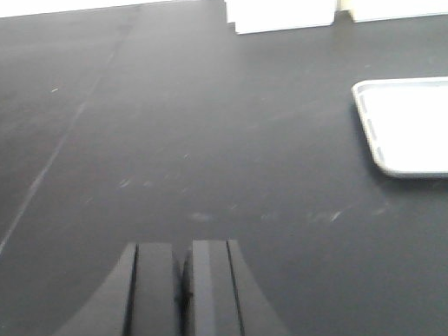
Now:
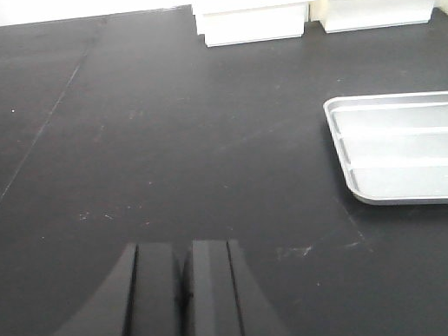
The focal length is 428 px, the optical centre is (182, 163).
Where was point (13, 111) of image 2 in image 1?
[55, 90]
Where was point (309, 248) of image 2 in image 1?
[336, 214]
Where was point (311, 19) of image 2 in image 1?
[340, 9]
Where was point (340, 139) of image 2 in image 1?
[368, 119]
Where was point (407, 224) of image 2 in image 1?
[431, 195]
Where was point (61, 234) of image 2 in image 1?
[104, 197]
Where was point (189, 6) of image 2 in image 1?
out of view
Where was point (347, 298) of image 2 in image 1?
[372, 256]
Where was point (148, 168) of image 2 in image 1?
[183, 142]
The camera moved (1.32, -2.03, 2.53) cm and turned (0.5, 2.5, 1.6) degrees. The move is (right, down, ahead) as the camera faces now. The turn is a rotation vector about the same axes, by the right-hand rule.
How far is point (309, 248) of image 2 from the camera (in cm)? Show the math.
Match in image 1: (336, 214)
Lens distortion: small
With the camera's turn undone = (336, 214) rotated by (-0.5, -2.5, -1.6) degrees = (317, 213)
Disparity in y = 213 - 248 = -35 px
Pixels from centre = 213 - 163 = 50 px
Depth = (focal length × move down - pixels from centre × move ahead) / disparity = (428 × (-2.03) - 50 × 2.53) / (-35) = (-868.84 - 126.5) / (-35) = -995.34 / (-35) = 28.4 cm
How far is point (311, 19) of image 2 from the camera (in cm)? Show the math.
Match in image 1: (340, 9)
Lens distortion: small
With the camera's turn undone = (340, 9) rotated by (-0.5, -2.5, -1.6) degrees = (314, 11)
Disparity in y = 11 - 19 = -8 px, too small to triangulate
Estimated depth ≈ 59.3 cm
